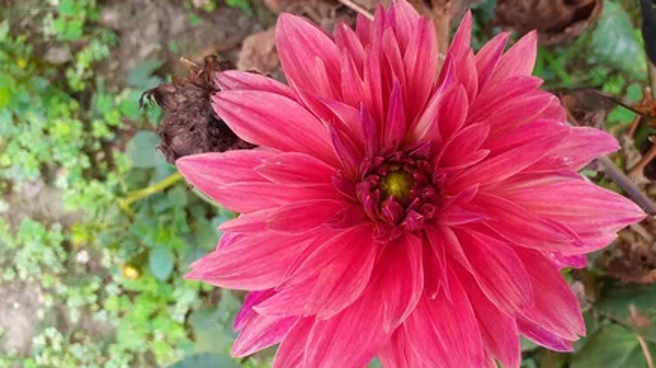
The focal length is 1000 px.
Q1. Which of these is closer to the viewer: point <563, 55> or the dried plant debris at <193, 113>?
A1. the dried plant debris at <193, 113>

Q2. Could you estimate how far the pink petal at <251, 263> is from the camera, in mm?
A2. 289mm

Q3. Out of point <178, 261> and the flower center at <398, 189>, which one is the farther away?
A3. point <178, 261>

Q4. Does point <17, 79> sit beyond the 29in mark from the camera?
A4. no

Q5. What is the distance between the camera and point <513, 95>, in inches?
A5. 11.4in

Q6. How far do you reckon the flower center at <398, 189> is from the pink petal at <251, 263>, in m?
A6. 0.050m

